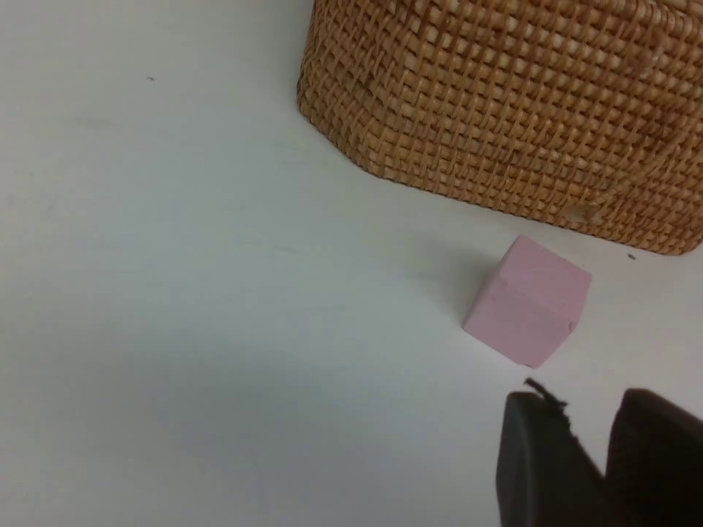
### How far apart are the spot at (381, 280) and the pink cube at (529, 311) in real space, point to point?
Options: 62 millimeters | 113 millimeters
62 millimeters

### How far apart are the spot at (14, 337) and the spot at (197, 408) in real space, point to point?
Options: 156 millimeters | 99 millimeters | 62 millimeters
62 millimeters

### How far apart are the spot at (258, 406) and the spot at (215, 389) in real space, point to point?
15 millimeters

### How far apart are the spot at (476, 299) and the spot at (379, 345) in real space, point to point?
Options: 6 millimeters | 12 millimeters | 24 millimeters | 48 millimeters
48 millimeters

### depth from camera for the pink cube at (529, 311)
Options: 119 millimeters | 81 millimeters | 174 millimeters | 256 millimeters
256 millimeters

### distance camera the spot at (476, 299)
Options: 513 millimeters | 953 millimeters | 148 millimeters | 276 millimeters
276 millimeters

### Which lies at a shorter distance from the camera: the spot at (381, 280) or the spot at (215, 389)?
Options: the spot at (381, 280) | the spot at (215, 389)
the spot at (215, 389)

